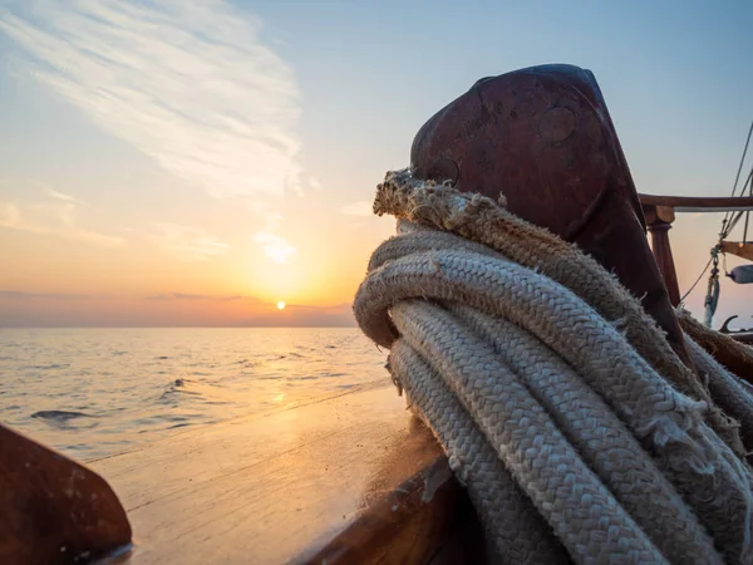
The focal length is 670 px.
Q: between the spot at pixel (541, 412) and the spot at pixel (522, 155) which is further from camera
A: The spot at pixel (522, 155).
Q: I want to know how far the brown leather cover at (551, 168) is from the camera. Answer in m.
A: ~0.679 metres.
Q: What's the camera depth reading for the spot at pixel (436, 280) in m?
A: ~0.647 metres.
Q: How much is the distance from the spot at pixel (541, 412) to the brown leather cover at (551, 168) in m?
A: ~0.249 metres.
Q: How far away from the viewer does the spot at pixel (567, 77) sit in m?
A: ~0.684 metres.
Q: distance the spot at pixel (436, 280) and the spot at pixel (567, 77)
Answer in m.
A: ~0.252 metres.
